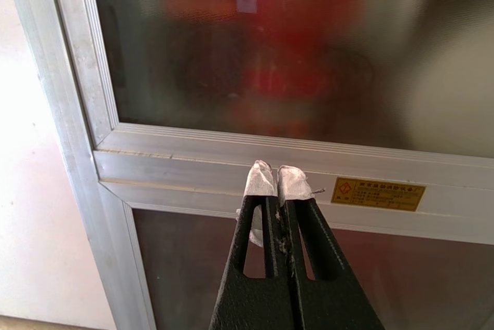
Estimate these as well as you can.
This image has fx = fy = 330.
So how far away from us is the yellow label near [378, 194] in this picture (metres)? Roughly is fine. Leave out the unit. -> 0.35
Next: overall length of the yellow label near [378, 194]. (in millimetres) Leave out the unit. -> 92
